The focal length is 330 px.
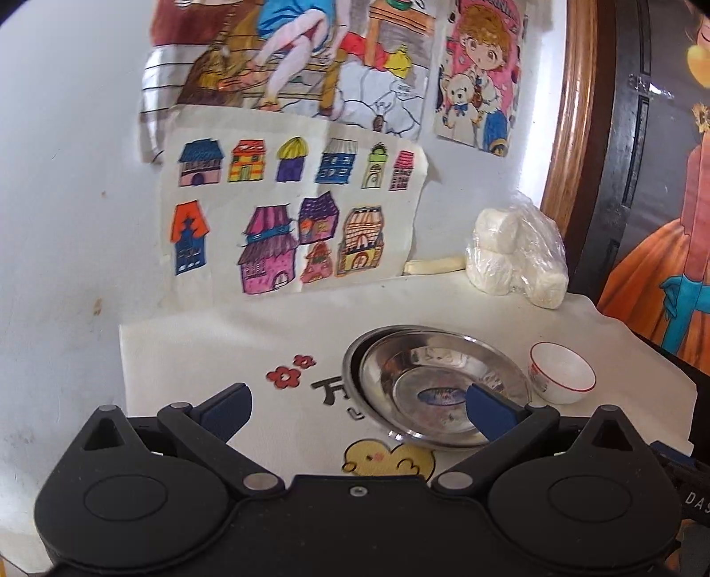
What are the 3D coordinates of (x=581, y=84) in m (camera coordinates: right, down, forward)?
(0.477, -0.474, 0.464)

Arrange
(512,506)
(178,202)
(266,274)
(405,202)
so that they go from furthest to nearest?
(405,202) > (266,274) > (178,202) > (512,506)

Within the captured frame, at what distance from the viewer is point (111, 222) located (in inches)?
10.18

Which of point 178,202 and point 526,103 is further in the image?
point 526,103

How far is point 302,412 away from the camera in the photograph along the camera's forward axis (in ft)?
0.869

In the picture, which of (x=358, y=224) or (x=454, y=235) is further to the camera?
(x=454, y=235)

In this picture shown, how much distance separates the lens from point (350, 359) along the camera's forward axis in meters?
0.290

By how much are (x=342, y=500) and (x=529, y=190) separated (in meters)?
0.782

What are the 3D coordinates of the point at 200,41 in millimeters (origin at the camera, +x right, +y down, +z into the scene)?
(-154, -259, 218)

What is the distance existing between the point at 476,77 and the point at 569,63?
292 mm

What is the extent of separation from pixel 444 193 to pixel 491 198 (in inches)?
6.22

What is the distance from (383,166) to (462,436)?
1.178 feet

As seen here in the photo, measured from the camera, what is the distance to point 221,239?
1.141ft

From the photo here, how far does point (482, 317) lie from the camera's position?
1.532 feet

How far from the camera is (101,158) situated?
0.728ft

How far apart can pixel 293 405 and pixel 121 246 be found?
24.0 cm

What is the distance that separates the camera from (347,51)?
31.5 centimetres

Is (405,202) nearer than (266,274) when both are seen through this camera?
No

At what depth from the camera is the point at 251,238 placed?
37.1 centimetres

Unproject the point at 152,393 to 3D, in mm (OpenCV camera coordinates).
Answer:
(-180, 77, 245)

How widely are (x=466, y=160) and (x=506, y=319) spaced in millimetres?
288

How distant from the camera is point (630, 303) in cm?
69.9

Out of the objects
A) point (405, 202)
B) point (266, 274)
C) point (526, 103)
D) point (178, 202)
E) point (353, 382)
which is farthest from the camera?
point (526, 103)
